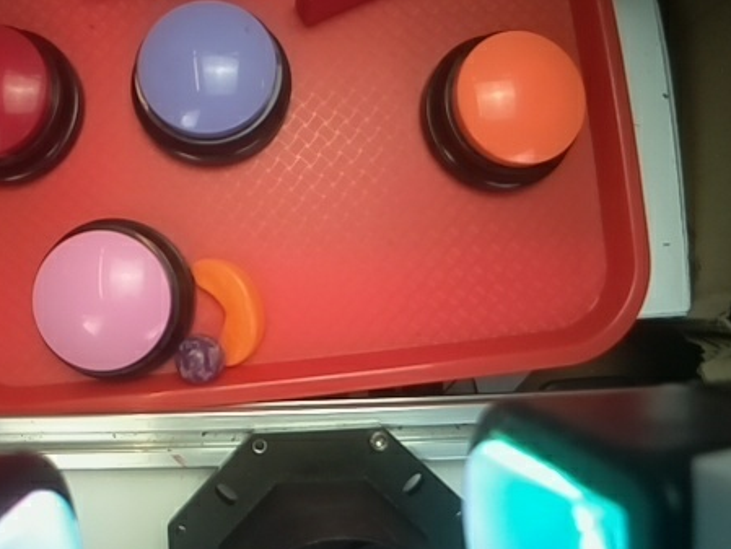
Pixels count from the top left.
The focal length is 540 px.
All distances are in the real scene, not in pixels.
Euclidean distance the spot at pixel (280, 254) to the spot at pixel (726, 105)	27.8 centimeters
the spot at pixel (62, 10) camera distance	28.9 centimeters
true distance the dimpled red tray at pixel (435, 287) to the spot at pixel (461, 372)	5.0 centimeters
